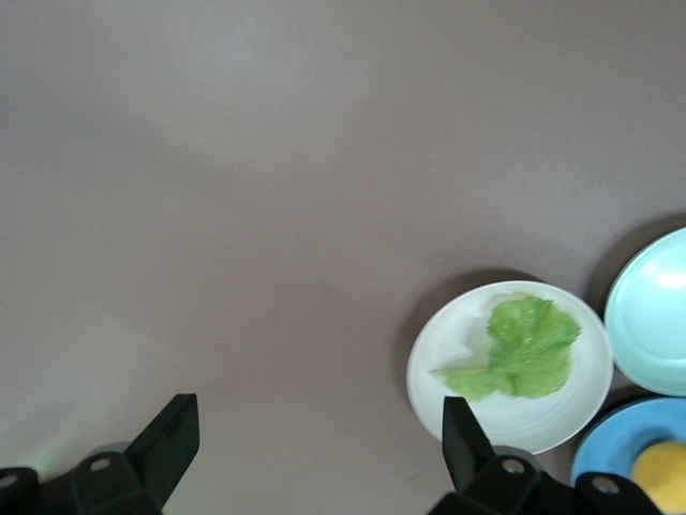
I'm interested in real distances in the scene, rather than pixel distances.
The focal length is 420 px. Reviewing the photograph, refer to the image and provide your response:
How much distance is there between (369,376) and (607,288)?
0.290 metres

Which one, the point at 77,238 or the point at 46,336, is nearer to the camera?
the point at 77,238

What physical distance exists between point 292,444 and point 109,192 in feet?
1.250

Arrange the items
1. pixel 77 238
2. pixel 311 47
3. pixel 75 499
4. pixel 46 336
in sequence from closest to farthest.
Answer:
pixel 75 499 < pixel 311 47 < pixel 77 238 < pixel 46 336

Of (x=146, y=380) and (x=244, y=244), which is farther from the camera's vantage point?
(x=146, y=380)

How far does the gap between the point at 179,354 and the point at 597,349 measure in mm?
488

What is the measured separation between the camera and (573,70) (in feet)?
1.336

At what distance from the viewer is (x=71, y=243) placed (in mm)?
485

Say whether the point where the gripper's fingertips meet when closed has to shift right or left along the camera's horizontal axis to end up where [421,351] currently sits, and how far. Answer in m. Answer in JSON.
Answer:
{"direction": "right", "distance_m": 0.096}

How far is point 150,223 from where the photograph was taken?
1.553 ft

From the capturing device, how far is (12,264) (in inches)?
19.55

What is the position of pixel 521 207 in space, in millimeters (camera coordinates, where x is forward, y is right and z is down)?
(445, 188, -59)

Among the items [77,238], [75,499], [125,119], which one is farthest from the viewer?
[77,238]

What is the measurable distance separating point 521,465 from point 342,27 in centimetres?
41.9

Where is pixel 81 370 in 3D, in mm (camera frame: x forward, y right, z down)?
(530, -341, 140)

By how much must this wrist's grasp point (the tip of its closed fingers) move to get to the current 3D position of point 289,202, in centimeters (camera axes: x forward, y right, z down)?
(29.3, -5.2, -12.8)

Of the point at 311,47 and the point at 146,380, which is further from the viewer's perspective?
the point at 146,380

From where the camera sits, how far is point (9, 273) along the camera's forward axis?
0.500 m

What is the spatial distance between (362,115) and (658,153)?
307 millimetres

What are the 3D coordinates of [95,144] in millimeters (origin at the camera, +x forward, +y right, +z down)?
(453, -275, -129)

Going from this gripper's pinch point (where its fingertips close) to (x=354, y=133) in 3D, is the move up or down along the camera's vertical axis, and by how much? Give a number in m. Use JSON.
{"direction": "up", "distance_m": 0.197}

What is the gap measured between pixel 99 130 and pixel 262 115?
18.2cm

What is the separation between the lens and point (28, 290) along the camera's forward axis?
505 millimetres

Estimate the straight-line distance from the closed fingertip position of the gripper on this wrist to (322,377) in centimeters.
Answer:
35.8

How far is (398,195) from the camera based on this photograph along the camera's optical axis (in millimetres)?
449

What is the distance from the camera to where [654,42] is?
0.397 metres

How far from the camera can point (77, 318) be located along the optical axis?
1.676 ft
